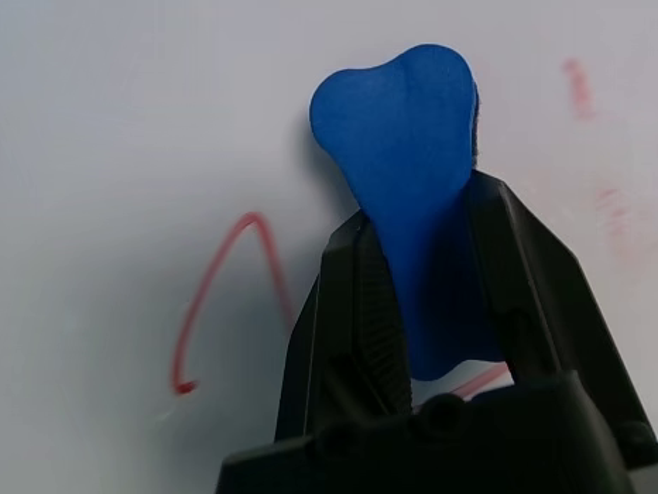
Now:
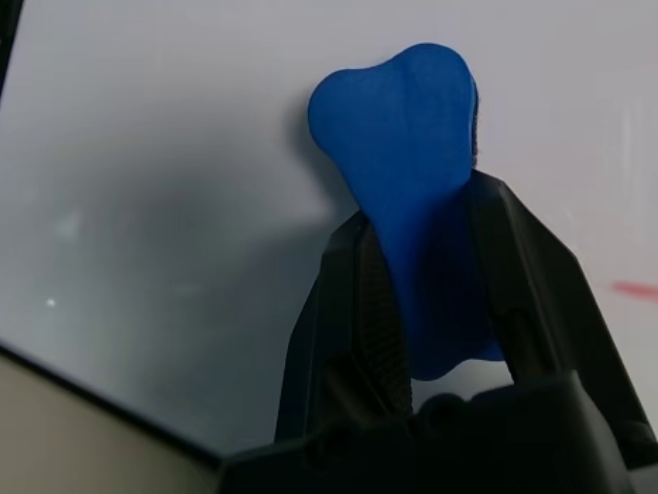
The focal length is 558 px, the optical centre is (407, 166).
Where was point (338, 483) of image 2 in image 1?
on the gripper
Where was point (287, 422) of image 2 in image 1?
on the gripper
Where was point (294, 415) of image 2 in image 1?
on the gripper
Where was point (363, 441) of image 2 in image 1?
on the gripper
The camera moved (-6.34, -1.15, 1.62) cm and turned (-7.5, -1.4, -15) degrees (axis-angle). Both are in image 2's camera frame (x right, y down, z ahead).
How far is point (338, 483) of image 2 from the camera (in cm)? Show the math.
In image 1: it moves with the camera, so can't triangulate
Estimated depth ≈ 6.5 cm
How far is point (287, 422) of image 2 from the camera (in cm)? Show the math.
In image 1: it moves with the camera, so can't triangulate
Estimated depth ≈ 8.4 cm
